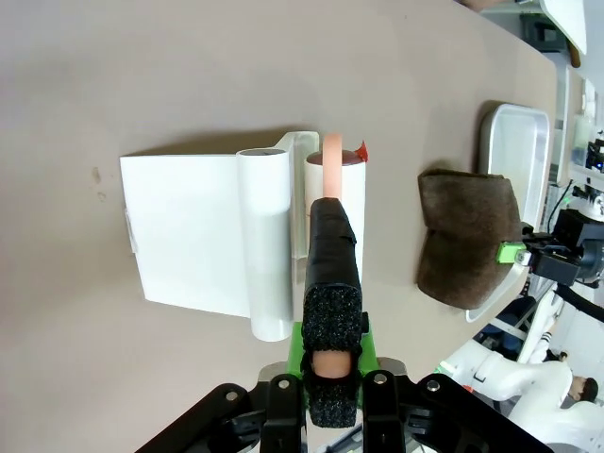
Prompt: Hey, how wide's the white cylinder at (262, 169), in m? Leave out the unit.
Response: 0.024

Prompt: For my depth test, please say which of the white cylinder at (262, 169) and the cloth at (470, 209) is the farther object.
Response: cloth

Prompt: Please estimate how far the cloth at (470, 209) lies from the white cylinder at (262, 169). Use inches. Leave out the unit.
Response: 11.1

